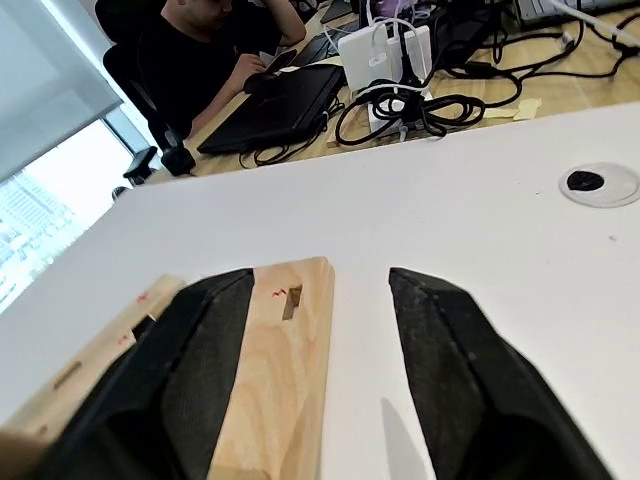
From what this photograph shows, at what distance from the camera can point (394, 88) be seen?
423 millimetres

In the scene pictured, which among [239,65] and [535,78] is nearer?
[535,78]

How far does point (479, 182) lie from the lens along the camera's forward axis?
1.022ft

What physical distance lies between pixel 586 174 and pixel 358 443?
299mm

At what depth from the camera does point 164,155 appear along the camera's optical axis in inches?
24.77

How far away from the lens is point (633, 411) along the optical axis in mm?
158

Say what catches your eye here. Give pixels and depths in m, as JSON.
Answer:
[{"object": "seat board", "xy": [281, 370], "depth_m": 0.214}]

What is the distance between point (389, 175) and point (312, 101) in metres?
0.31

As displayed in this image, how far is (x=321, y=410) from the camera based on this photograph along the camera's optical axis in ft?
0.63

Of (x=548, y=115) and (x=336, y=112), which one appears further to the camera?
(x=336, y=112)

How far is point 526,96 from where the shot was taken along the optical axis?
399 mm

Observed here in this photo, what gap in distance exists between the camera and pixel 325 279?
260mm

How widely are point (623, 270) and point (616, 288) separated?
0.02 metres

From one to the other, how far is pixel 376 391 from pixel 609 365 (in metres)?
0.14

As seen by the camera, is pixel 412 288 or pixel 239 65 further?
pixel 239 65

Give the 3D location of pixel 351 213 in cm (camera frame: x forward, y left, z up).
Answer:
(34.7, -3.7, 5.1)

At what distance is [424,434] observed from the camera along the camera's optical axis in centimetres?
7.5

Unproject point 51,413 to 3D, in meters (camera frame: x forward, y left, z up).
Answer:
(0.264, 0.235, -0.137)
